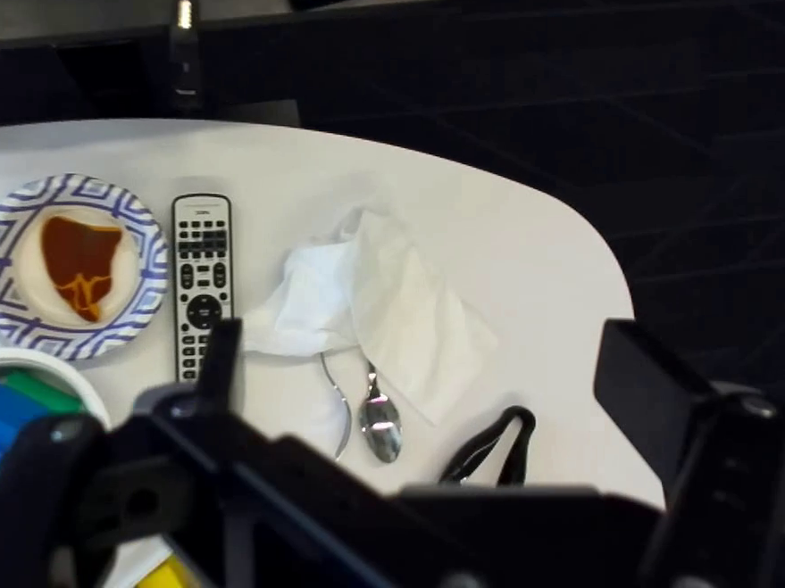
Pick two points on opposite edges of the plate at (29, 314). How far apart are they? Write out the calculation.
True size ≈ 14.6 cm
Edge pixels: (45, 353), (97, 179)
Size in the image = √((97 − 45)² + (353 − 179)²) = 182 px
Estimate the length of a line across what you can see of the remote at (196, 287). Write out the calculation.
True size ≈ 5.0 cm
Edge pixels: (173, 288), (232, 287)
Size in the image = √((232 − 173)² + (288 − 287)²) = 59 px
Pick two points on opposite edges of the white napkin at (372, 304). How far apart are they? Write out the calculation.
True size ≈ 21.5 cm
Edge pixels: (284, 270), (491, 352)
Size in the image = √((491 − 284)² + (352 − 270)²) = 223 px
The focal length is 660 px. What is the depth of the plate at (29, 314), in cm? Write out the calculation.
Depth = focal length × true size / size in the image = 660 × 14.6 / 182 = 52.9 cm
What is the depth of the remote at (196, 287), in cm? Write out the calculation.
Depth = focal length × true size / size in the image = 660 × 5.0 / 59 = 55.9 cm
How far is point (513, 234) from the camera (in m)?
0.633
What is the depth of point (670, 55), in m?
1.539
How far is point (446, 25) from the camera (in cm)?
145.4
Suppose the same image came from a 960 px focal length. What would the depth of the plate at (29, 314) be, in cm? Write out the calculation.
Depth = focal length × true size / size in the image = 960 × 14.6 / 182 = 77.0 cm
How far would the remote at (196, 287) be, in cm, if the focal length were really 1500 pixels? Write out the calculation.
Depth = focal length × true size / size in the image = 1500 × 5.0 / 59 = 127.1 cm
